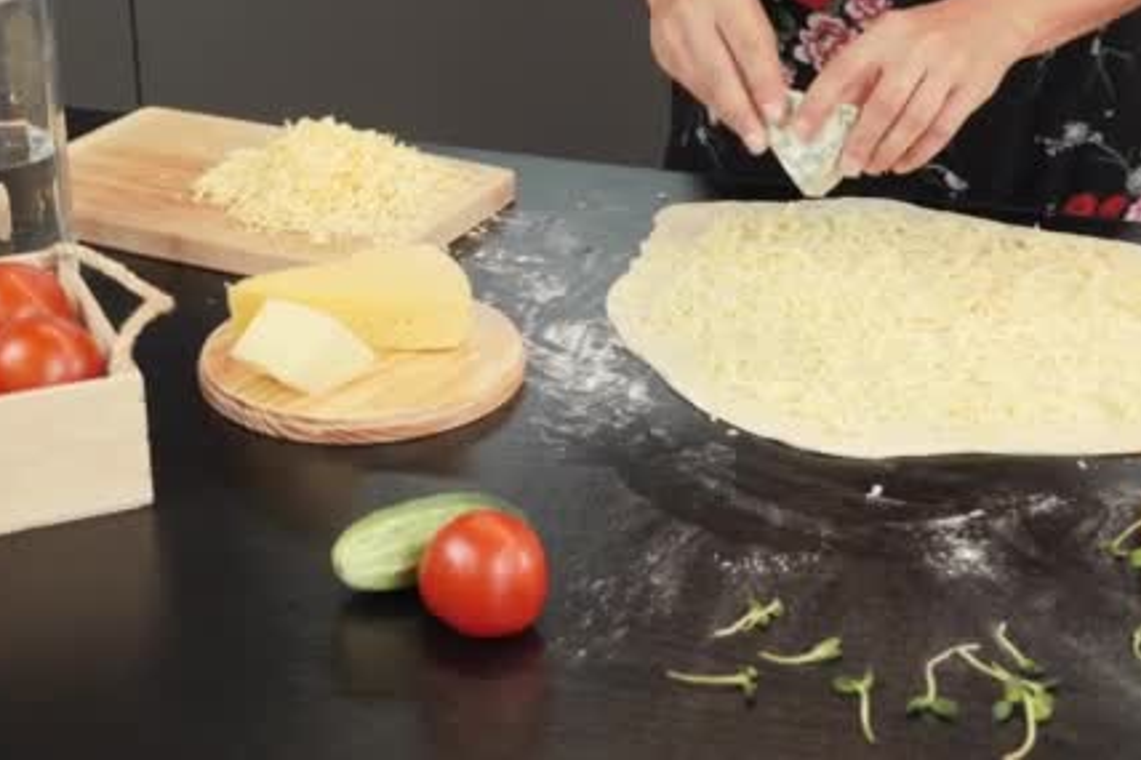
Which of the red tomato near (x=483, y=574) or the rolled pizza dough near (x=923, y=334) is the shorter distance from the camera? -> the red tomato
Across, is the cucumber near (x=401, y=540) bigger than 0.08 feet? -> yes
From where this photo was taken, how far away is the yellow cheese wedge near (x=374, y=297)? No need to be exact. -> 7 feet
Camera distance of the microgreen sprout near (x=723, y=681)? No need to be exact. -> 6 feet
Is the width of the red tomato near (x=483, y=574) above 0.36 feet? -> no
